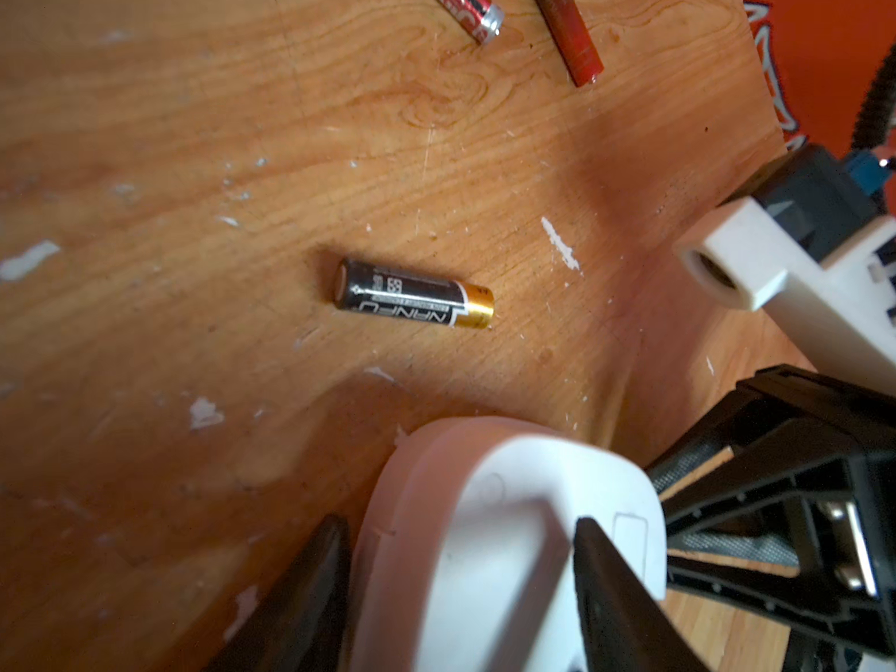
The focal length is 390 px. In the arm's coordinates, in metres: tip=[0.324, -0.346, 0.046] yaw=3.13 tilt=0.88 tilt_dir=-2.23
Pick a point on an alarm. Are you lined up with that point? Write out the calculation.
Alarm: at (503, 523)
Where the gripper would land, going straight down: (472, 537)
Offset right in the image ~ -0.004 m
Offset up in the image ~ 0.008 m
Image right, in the arm's axes = (cos(yaw), sin(yaw)) = (cos(3.13), sin(3.13)) = (-1.000, 0.012)
Image up, in the arm's axes = (-sin(yaw), cos(yaw)) = (-0.012, -1.000)
Move = offset right * image right + offset up * image up = -0.004 * (-1.000, 0.012) + 0.008 * (-0.012, -1.000) = (0.004, -0.008) m
Target = tip + move = (0.324, -0.346) + (0.004, -0.008) = (0.328, -0.354) m
Distance to move = sqrt(0.004**2 + (-0.008)**2) = 0.009 m
Lined up (within 0.02 m)? 0.009 < 0.02, so yes
